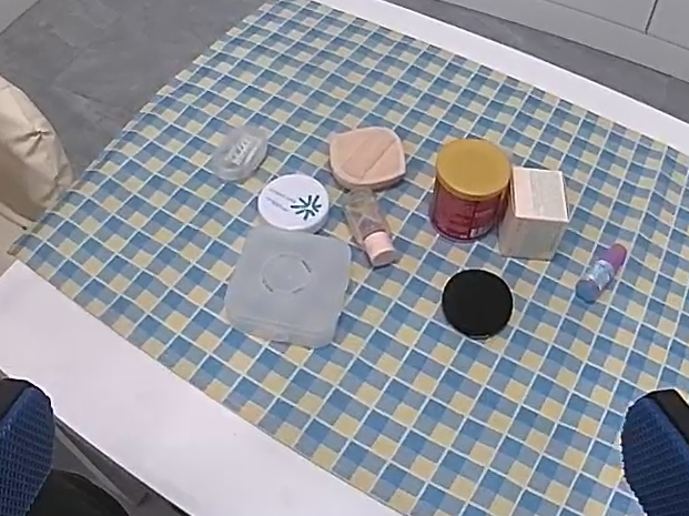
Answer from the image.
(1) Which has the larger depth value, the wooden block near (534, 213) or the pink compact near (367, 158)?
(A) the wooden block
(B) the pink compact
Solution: B
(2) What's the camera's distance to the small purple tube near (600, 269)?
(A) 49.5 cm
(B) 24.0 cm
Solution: A
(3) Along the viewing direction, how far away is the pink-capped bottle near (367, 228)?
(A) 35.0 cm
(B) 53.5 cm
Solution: B
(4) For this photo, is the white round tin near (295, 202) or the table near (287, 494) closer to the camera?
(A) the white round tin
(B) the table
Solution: B
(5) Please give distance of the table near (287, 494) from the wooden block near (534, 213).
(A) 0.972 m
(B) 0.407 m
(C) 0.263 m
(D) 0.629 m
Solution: C
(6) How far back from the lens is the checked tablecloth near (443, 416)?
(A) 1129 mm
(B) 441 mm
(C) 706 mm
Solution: B
